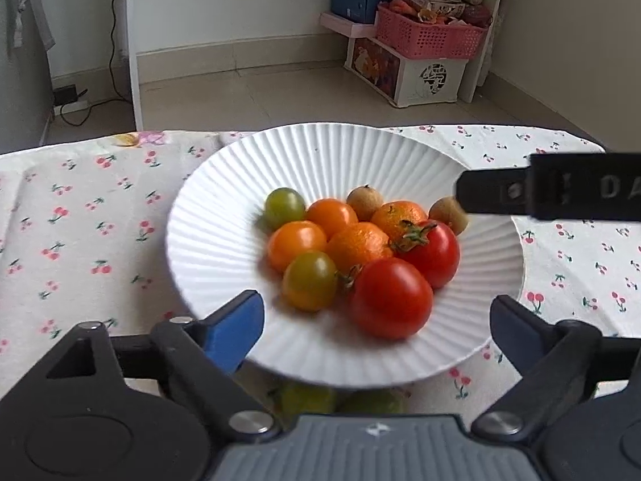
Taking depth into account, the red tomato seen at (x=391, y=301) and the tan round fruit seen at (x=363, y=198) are 9.5 centimetres apart.
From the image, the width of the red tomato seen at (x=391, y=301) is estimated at 3.9 centimetres.
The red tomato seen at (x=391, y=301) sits 19.3 centimetres from the camera.
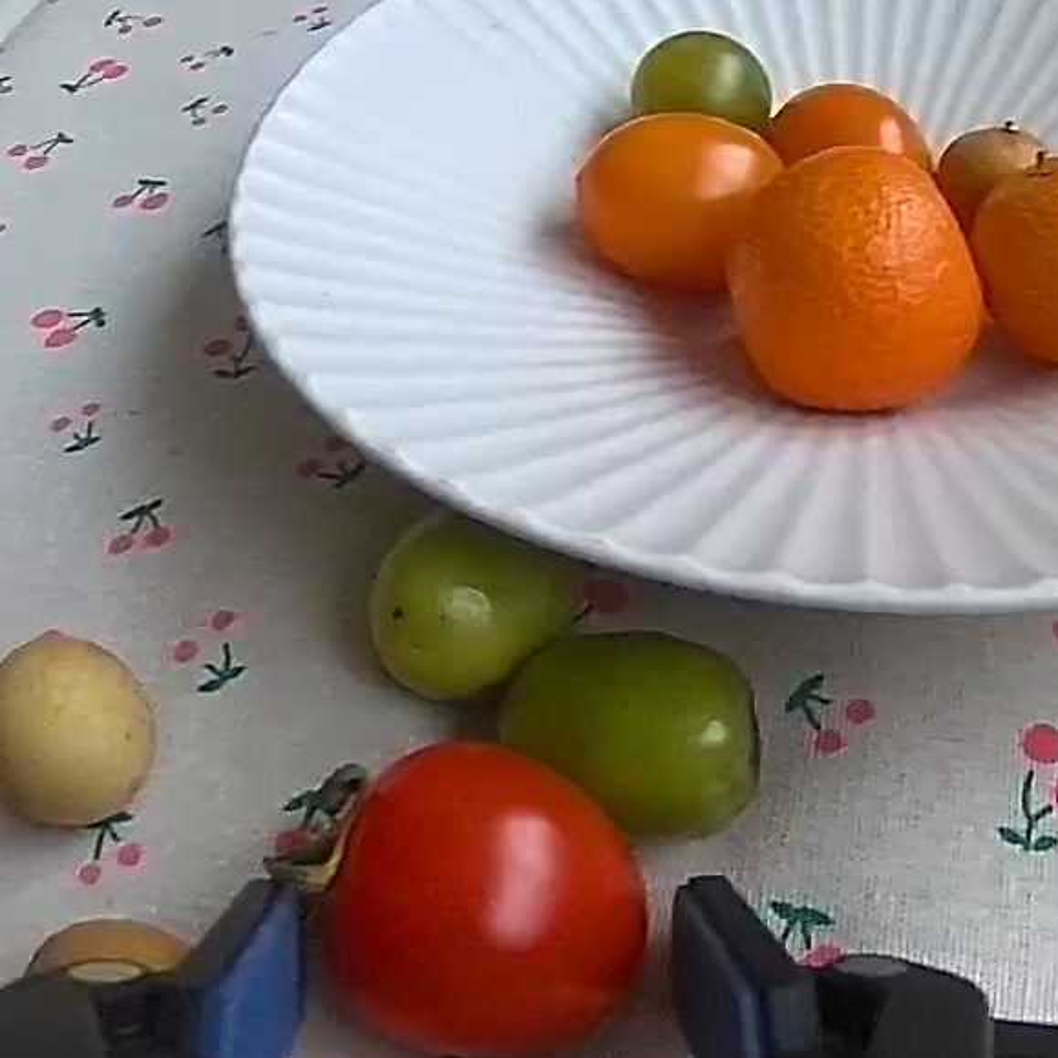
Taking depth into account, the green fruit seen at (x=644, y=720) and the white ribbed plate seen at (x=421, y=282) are 8.9 centimetres apart.
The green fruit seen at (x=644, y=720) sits 16.5 centimetres from the camera.
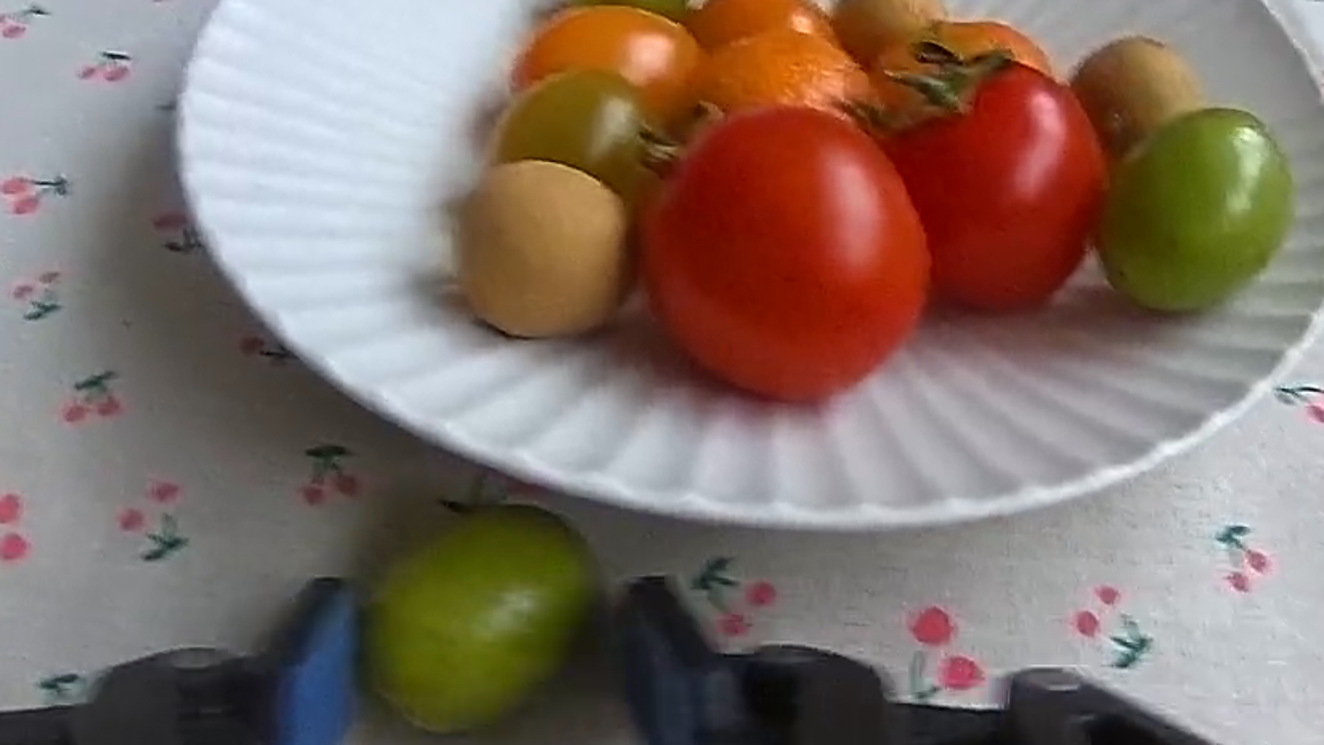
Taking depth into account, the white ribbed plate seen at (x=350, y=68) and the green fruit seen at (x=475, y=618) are 11.5 centimetres apart.
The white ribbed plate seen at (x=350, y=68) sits 22.3 centimetres from the camera.
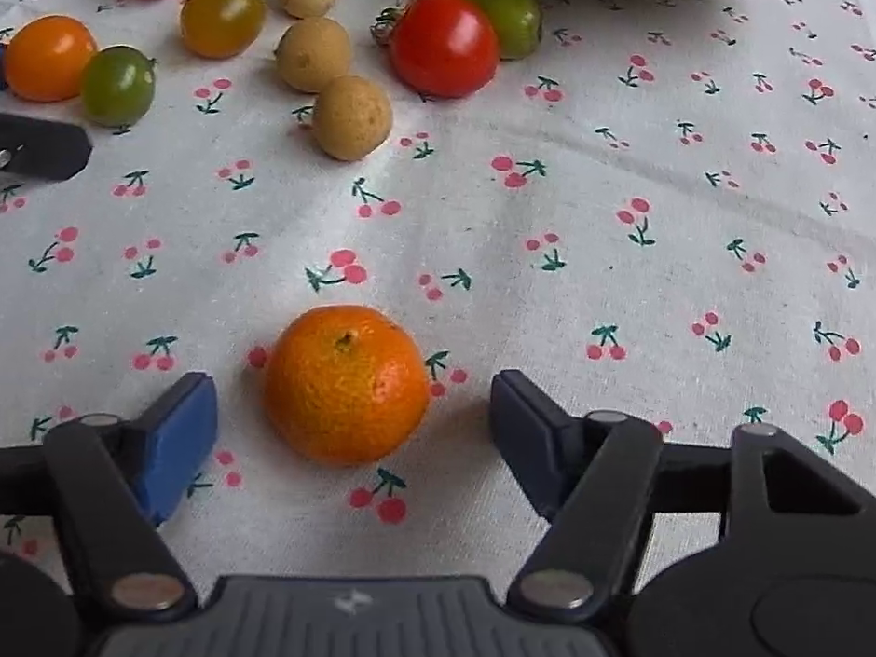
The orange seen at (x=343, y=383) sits 14.3 centimetres from the camera.
